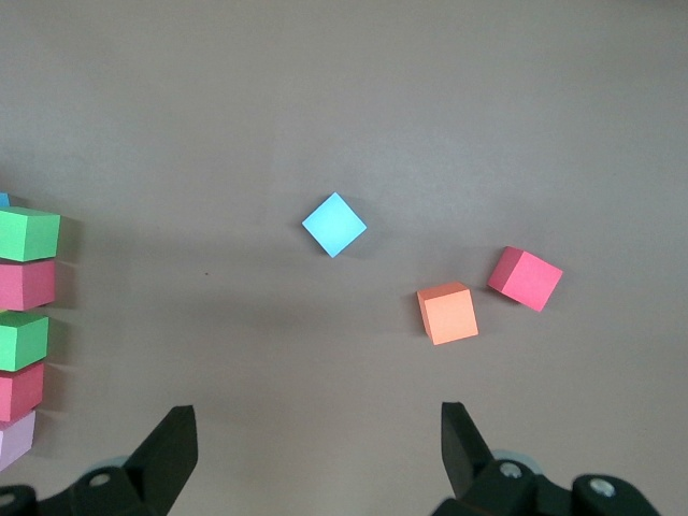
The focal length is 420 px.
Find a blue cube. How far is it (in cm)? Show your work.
Location: (334, 226)
Opposite edges: (317, 206), (350, 243)
Size in pixels = √((350 - 317)² + (243 - 206)²) = 50 px
Actual size ≈ 6.2 cm
Depth = focal length × actual size / size in pixels = 420 × 6.2 / 50 = 52.1 cm
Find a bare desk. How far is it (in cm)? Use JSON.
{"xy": [344, 97], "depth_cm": 56.4}
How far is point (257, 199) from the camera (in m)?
0.579
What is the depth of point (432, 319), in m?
0.543
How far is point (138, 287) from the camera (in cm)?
59.3
